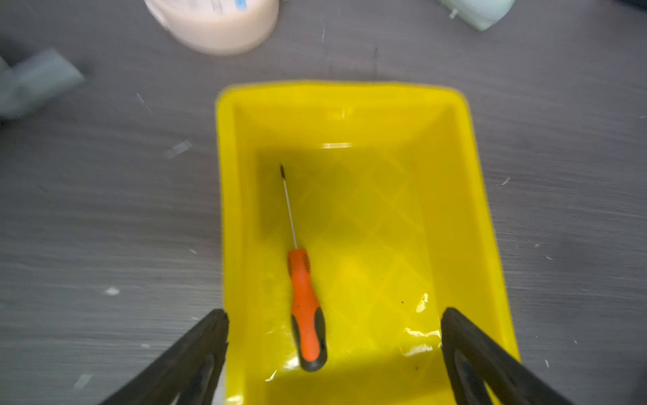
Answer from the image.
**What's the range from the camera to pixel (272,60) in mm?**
237 mm

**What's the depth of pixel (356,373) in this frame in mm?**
192 mm

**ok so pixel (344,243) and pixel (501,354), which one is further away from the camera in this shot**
Pixel (344,243)

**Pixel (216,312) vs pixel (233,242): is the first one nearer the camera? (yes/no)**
Yes

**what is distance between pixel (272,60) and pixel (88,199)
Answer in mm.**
201 mm

